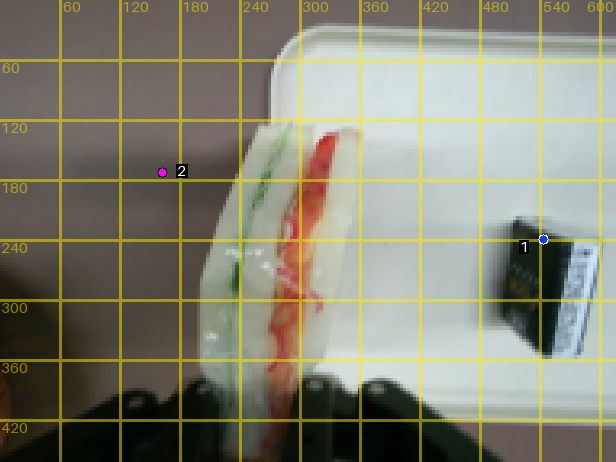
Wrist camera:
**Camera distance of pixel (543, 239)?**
0.217 m.

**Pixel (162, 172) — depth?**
0.254 m.

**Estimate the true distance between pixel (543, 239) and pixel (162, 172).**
0.244 m.

